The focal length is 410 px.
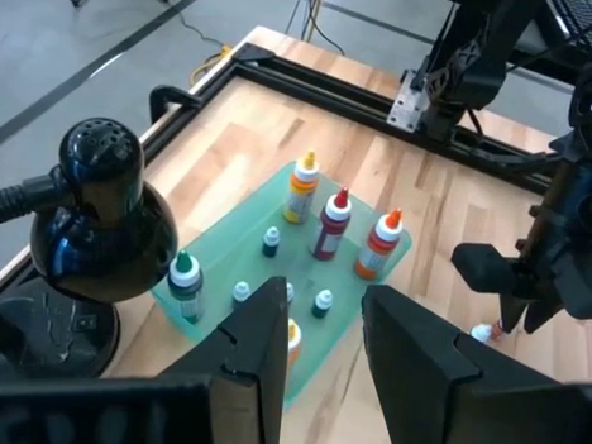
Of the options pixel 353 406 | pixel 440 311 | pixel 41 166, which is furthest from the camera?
pixel 41 166

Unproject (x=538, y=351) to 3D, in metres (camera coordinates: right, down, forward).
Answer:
(0.295, 0.157, 0.496)

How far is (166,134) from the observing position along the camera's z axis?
59.8 cm

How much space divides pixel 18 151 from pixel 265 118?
140.1 centimetres

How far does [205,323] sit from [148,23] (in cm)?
228.7

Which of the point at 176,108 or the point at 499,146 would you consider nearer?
the point at 176,108

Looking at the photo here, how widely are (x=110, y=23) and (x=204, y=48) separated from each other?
1.735 ft

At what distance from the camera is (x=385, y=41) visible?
2.565 m

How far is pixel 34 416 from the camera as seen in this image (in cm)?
3.5

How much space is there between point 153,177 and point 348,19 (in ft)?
8.203

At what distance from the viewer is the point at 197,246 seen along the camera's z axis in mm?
504

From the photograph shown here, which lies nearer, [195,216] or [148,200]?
[148,200]

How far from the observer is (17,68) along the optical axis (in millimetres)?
1873

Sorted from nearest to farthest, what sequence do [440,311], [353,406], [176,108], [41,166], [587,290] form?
[587,290], [353,406], [440,311], [176,108], [41,166]

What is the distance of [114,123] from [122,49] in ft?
6.944

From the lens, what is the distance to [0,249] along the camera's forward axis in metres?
1.315

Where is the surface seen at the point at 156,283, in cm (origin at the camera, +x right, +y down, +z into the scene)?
(-12.9, 5.7, 37.6)

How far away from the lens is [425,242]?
571 mm

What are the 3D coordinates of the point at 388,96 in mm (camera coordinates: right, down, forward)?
(172, -233, 763)

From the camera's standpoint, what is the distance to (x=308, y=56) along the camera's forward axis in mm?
802

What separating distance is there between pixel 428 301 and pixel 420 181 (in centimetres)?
20.9

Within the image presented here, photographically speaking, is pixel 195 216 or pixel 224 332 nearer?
pixel 224 332

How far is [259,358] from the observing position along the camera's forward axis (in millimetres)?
64
